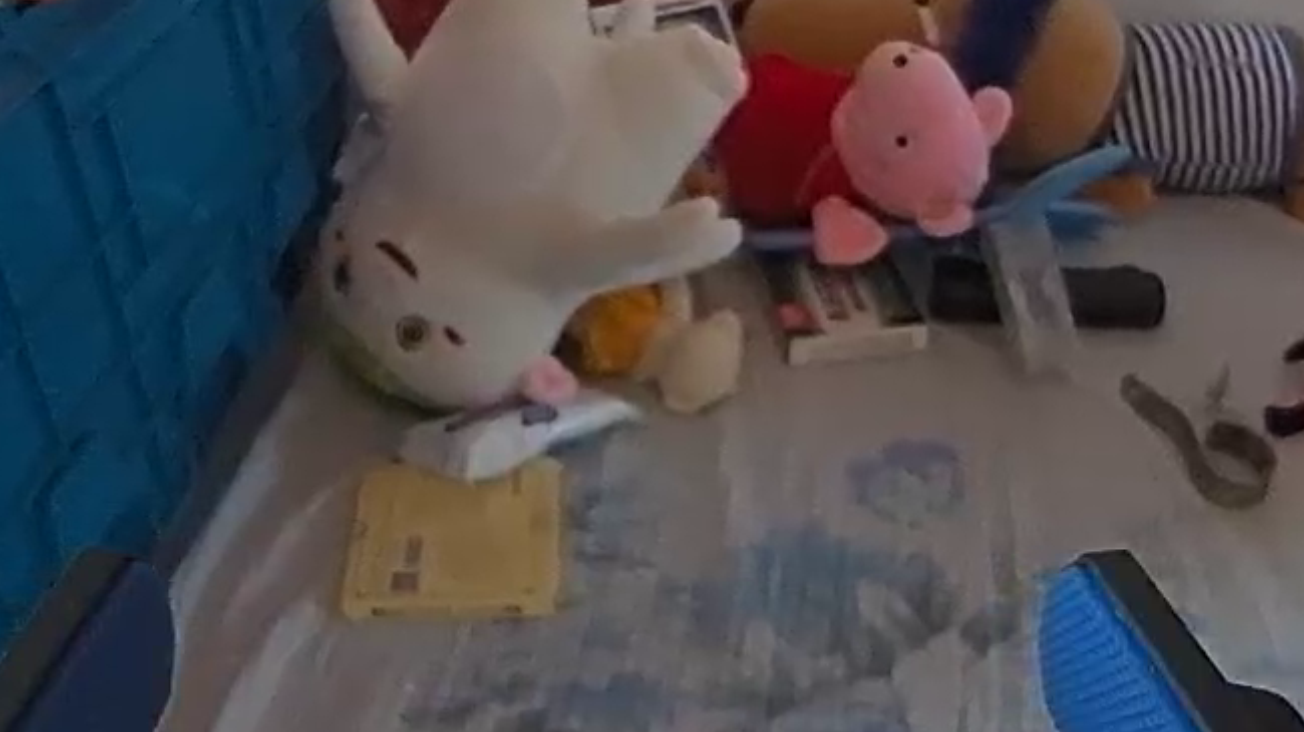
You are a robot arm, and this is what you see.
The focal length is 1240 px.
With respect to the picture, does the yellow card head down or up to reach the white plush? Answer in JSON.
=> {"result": "up"}
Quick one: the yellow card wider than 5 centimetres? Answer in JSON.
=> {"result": true}
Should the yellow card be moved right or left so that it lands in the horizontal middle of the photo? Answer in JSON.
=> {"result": "right"}
